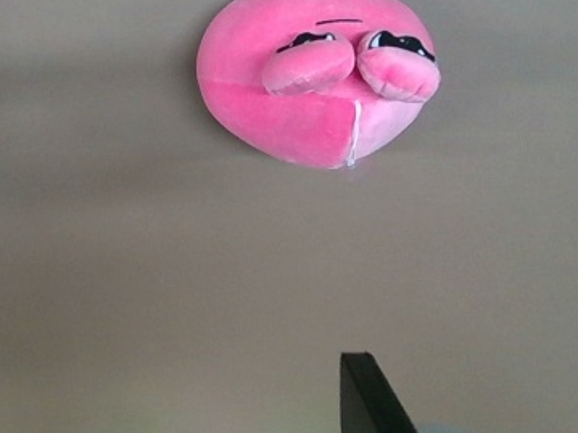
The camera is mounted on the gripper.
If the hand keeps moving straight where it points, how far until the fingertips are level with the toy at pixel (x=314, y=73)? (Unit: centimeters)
Approx. 23.3 cm.
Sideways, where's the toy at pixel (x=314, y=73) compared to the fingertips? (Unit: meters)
Something like 0.085 m right.
